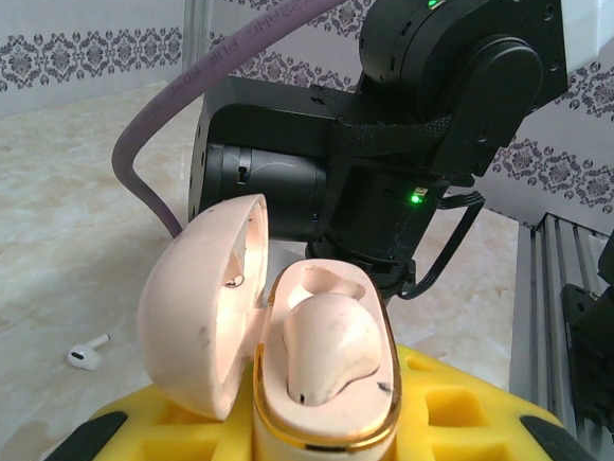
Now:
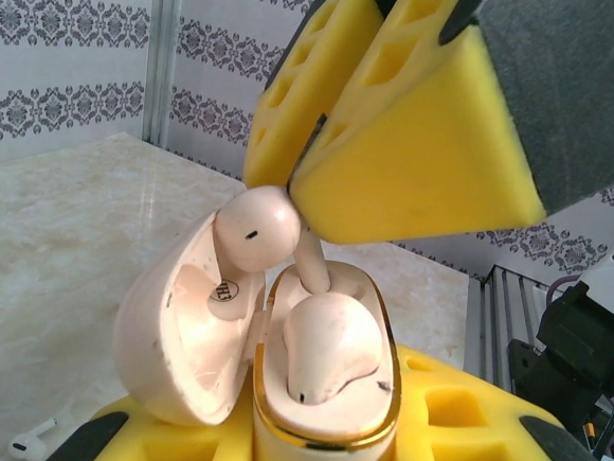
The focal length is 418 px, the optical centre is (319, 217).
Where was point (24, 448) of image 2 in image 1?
[82, 358]
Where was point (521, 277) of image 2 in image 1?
[575, 225]
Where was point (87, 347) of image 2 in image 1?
[135, 273]
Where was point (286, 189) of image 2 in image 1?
moved
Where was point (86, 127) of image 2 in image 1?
[127, 74]
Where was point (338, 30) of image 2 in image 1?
out of view
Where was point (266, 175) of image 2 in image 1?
moved
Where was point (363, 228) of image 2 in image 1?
moved
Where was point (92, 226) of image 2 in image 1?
[136, 165]
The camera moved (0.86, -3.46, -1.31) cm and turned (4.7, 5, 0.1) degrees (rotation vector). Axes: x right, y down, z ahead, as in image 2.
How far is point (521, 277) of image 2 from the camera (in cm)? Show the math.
In image 1: (575, 225)
Lens distortion: small
With the camera's turn undone = (575, 225) rotated by (-4.7, -5, -0.1) degrees = (528, 258)
Parallax in y = 258 - 277 = -19 px
Pixels from centre = 258 - 217 = 41 px
Depth = (focal length * move down - pixels from centre * move ahead) / parallax = (418 * (-3.46) - 41 * (-1.31)) / (-19) = (-1446.28 - (-53.71)) / (-19) = -1392.57 / (-19) = 73.3 cm
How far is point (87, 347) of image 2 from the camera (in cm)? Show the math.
In image 1: (135, 273)
Lens distortion: small
With the camera's turn undone = (135, 273) rotated by (-4.7, -5, -0.1) degrees = (87, 312)
Parallax in y = 312 - 347 = -35 px
Pixels from centre = 312 - 217 = 95 px
Depth = (focal length * move down - pixels from centre * move ahead) / parallax = (418 * (-3.46) - 95 * (-1.31)) / (-35) = (-1446.28 - (-124.45)) / (-35) = -1321.83 / (-35) = 37.8 cm
